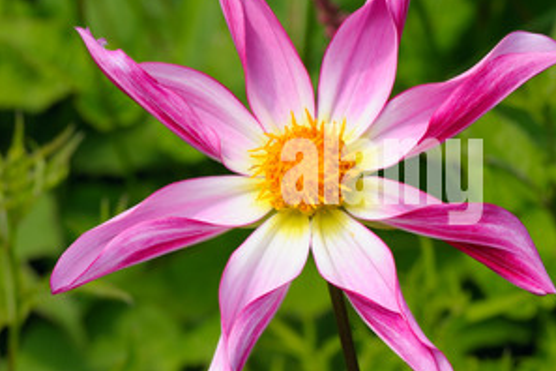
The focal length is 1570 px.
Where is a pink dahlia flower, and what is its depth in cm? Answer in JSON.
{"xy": [336, 156], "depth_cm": 31.5}
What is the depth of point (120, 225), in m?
0.283
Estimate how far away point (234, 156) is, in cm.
31.7
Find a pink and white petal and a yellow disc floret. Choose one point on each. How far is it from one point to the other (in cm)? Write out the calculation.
Pink and white petal: pixel (251, 302), depth ~ 27.1 cm
Yellow disc floret: pixel (304, 165), depth ~ 31.0 cm
Gap in the image plane ~ 2.5 cm
Depth gap = 31.0 - 27.1 = 3.9 cm
Distance = sqrt(gap in the image plane**2 + depth gap**2) = sqrt(2.5**2 + 3.9**2) = 4.6 cm
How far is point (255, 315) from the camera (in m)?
0.274
